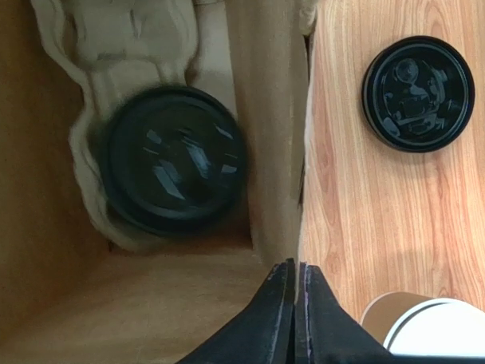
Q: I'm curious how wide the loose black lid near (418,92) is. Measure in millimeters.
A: 95 millimeters
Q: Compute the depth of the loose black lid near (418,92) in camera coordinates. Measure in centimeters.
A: Maybe 41.9 centimeters.
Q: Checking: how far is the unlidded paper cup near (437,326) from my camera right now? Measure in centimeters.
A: Roughly 34.0 centimeters.
